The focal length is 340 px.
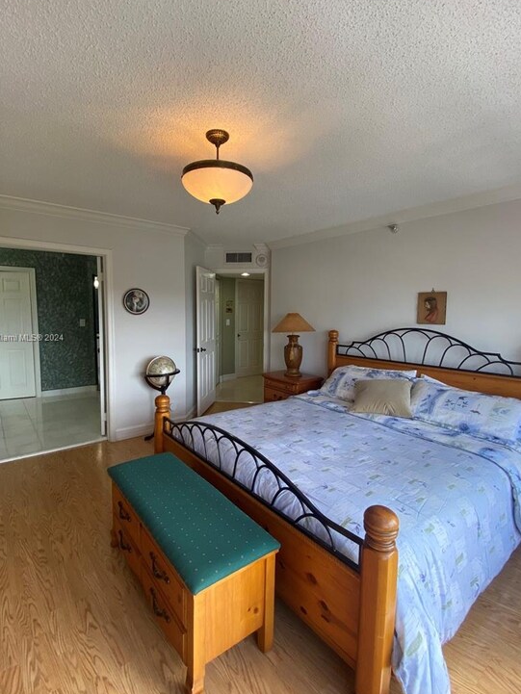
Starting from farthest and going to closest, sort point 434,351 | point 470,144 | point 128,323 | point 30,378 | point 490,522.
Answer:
point 30,378 > point 128,323 > point 434,351 > point 470,144 > point 490,522

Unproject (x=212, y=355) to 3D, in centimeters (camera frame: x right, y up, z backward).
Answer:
(-74, -12, -516)

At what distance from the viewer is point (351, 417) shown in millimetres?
2805

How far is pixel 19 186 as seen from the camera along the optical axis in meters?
2.70

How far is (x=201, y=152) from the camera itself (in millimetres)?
2092

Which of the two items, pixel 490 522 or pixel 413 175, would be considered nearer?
pixel 490 522

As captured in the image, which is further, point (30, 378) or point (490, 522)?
point (30, 378)

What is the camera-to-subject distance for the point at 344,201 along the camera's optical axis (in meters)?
3.13

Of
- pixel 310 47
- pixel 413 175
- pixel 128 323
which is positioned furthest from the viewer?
pixel 128 323

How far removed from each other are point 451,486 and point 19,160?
10.6ft

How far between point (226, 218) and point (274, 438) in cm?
249

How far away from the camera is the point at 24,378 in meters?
5.34

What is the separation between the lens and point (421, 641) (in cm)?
121

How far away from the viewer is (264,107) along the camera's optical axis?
5.38 ft

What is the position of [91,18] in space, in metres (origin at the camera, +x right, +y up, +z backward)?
(-0.59, 1.14, -1.13)

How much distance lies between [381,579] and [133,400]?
3403 mm

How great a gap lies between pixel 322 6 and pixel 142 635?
263 centimetres

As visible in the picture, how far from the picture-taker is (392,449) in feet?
7.06

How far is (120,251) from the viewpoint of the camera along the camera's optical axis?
12.2ft

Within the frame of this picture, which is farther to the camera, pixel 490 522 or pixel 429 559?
pixel 490 522

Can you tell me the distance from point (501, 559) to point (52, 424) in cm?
461

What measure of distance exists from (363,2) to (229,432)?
2.19 m

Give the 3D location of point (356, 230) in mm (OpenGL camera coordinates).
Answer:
(1055, 1298, -3807)
